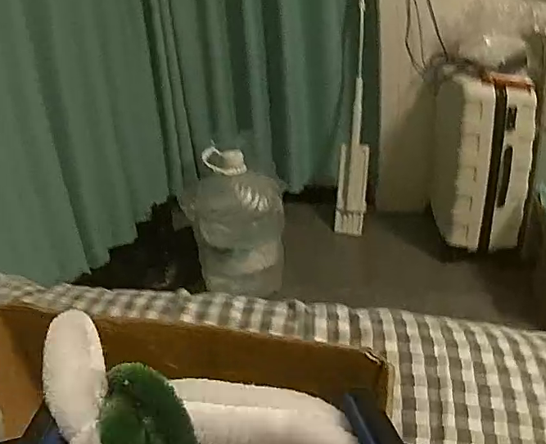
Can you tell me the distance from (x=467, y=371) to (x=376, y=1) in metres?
1.656

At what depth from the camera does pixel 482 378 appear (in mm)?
317

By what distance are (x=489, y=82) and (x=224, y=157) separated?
0.836 m

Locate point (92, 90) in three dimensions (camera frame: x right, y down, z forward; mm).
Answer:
(-550, -418, 1461)

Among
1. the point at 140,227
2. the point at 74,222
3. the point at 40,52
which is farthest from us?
the point at 140,227

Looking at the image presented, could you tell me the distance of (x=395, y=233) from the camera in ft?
6.010

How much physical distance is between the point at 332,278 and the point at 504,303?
0.563 meters

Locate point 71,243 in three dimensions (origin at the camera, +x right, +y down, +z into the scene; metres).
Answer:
(-0.592, 0.059, 1.407)

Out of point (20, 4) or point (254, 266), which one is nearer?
point (20, 4)

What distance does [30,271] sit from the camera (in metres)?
1.209

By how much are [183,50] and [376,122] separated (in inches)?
30.95

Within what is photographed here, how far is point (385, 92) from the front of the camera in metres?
1.822

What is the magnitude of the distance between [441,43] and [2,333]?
1786 millimetres

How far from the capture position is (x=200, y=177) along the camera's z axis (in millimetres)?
1481

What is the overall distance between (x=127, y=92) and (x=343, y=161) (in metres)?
0.815

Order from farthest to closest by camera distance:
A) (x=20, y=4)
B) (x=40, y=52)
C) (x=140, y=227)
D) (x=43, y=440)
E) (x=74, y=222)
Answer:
1. (x=140, y=227)
2. (x=74, y=222)
3. (x=40, y=52)
4. (x=20, y=4)
5. (x=43, y=440)

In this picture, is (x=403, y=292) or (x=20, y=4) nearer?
(x=20, y=4)

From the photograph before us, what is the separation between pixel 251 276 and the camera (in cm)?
148.3

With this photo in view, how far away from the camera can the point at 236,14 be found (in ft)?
5.946

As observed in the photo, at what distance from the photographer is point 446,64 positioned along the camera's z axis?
1.642 metres

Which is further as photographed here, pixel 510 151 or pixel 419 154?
pixel 419 154

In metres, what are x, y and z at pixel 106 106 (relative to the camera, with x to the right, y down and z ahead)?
(-0.528, -0.383, 1.544)

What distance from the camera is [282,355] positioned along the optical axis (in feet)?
0.726
